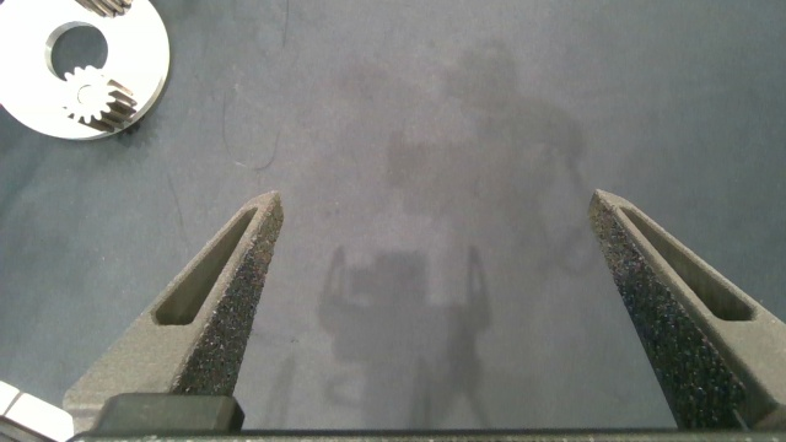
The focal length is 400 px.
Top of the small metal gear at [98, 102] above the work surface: 0.040 m
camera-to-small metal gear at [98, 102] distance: 0.286 m
